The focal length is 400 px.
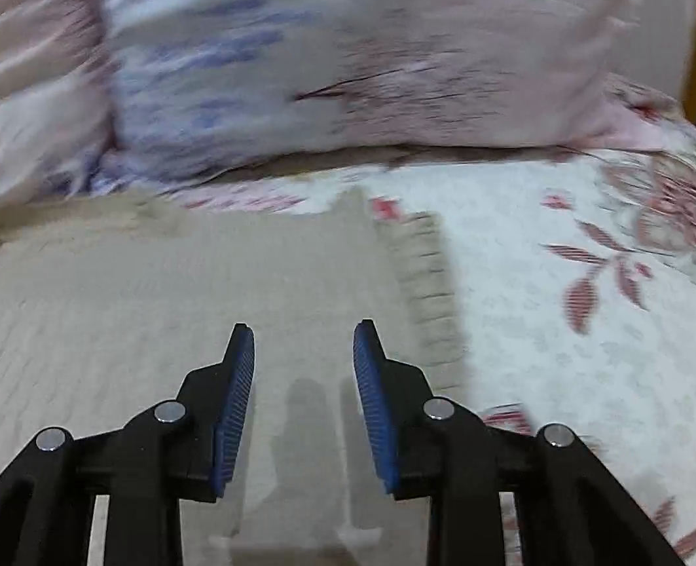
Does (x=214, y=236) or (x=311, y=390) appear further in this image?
(x=214, y=236)

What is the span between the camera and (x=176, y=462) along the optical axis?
6.6cm

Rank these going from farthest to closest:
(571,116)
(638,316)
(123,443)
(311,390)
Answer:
(571,116)
(638,316)
(311,390)
(123,443)

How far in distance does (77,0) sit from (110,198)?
16.4cm

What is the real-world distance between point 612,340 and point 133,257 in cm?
27.8

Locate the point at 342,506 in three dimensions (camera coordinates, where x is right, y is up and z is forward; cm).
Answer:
(0.0, -7.1, 11.4)

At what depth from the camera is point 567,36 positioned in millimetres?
203

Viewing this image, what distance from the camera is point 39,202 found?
0.803 feet

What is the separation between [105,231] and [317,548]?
0.805 ft

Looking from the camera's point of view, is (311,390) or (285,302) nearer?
(311,390)

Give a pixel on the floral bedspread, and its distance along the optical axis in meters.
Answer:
[633,331], 0.174 meters

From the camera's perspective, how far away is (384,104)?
24.4 cm

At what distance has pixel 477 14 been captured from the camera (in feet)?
0.642

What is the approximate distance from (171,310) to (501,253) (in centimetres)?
18.3

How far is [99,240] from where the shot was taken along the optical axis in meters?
0.242

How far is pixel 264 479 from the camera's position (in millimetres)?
123

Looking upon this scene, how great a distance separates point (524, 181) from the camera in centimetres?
25.8

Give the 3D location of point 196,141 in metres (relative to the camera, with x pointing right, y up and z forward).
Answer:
(-0.105, 0.097, 0.253)
